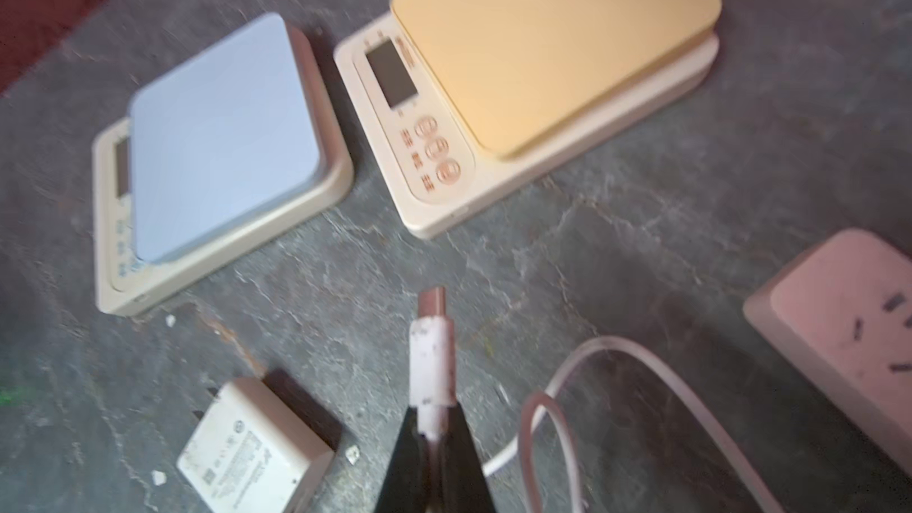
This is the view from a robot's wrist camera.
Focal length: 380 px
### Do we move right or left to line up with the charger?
The charger? left.

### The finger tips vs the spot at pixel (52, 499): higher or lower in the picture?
In the picture, the finger tips appear higher than the spot at pixel (52, 499).

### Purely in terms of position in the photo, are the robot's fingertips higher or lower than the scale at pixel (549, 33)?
In the photo, the robot's fingertips appear lower than the scale at pixel (549, 33).

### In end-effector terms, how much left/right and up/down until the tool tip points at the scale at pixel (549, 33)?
The move is 6.0 cm to the right and 7.8 cm up.

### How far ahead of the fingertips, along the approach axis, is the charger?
4.3 cm along the approach axis.

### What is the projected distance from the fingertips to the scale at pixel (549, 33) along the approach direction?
Roughly 14.2 cm ahead of the tips.

